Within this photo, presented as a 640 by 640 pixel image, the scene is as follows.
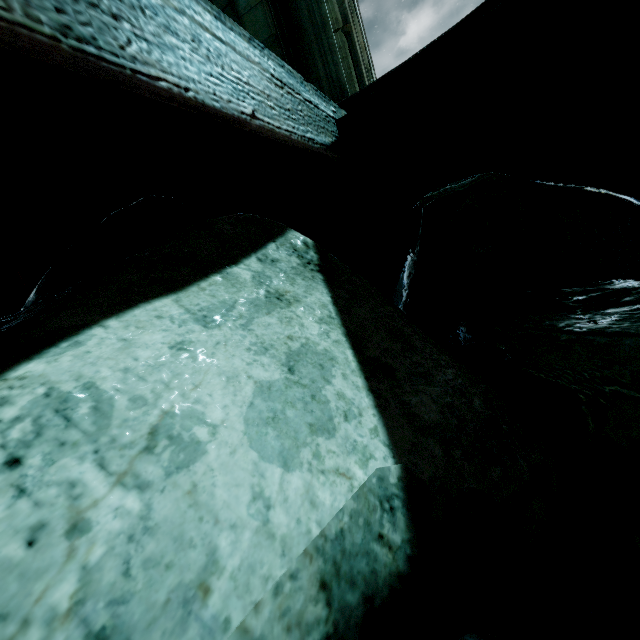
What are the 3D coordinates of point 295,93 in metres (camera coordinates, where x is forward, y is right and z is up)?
(2.38, -0.18, 1.68)

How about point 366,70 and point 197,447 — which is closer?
point 197,447

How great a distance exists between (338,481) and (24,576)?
67cm

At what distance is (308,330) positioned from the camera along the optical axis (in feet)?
4.86

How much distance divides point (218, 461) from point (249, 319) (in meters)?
0.68

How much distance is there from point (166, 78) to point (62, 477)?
1.39 m

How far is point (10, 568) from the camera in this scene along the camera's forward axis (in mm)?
542

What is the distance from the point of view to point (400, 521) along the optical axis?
92 cm

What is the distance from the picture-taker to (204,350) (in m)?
1.12

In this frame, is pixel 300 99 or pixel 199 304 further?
pixel 300 99

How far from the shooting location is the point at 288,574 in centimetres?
69

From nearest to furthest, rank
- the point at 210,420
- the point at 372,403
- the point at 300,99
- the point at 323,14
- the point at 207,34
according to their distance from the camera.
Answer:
the point at 210,420
the point at 372,403
the point at 207,34
the point at 300,99
the point at 323,14

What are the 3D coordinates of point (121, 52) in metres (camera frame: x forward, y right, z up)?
(1.08, -0.67, 0.90)

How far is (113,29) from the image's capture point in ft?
3.51

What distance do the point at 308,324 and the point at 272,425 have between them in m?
0.64

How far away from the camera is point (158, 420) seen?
84cm

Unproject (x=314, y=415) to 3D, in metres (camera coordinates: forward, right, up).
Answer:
(1.07, -0.02, -0.32)

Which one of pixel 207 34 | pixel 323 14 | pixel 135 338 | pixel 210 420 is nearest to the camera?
pixel 210 420

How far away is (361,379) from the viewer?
1.34 meters

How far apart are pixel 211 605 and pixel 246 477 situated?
248 mm

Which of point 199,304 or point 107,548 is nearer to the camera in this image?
point 107,548

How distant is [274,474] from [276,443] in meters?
0.09

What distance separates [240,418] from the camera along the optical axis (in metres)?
0.94
